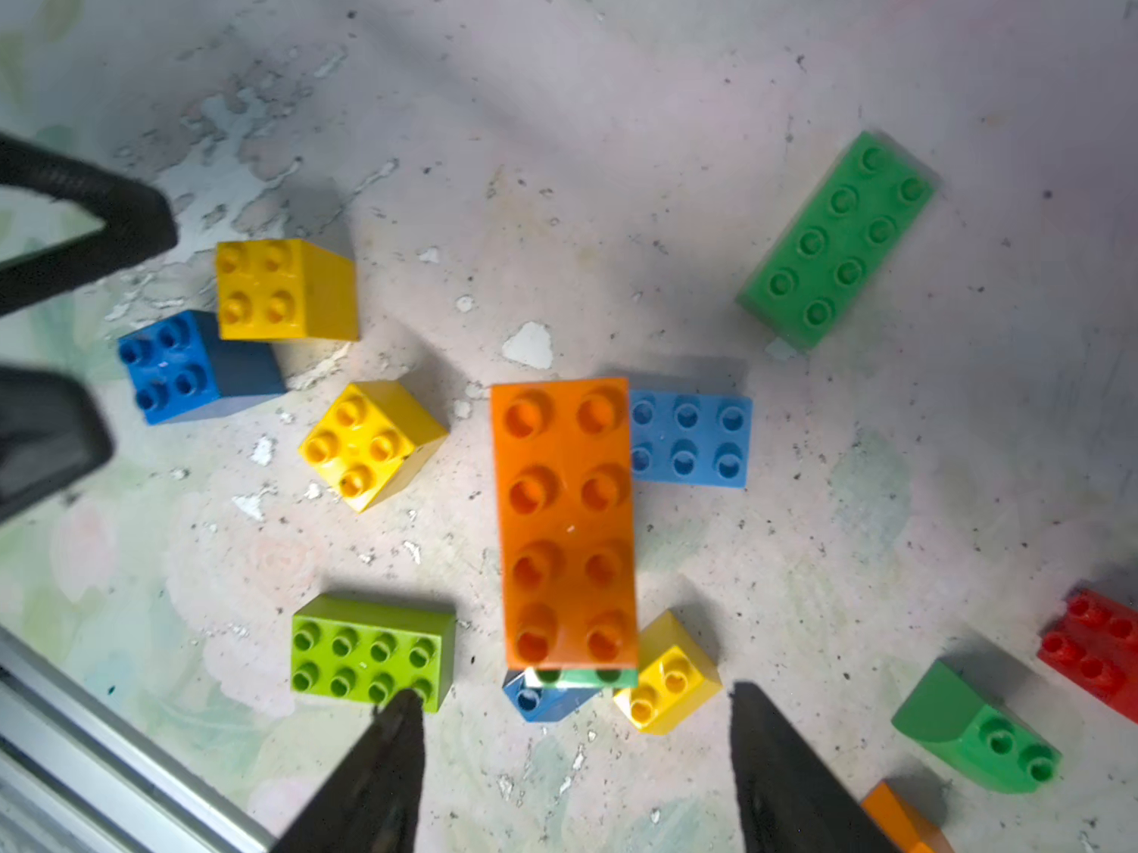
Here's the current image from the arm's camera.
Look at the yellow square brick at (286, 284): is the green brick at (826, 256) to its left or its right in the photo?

right

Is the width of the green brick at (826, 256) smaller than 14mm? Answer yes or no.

No

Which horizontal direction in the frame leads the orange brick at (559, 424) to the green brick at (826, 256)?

right

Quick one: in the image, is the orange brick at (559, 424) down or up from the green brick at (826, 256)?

down

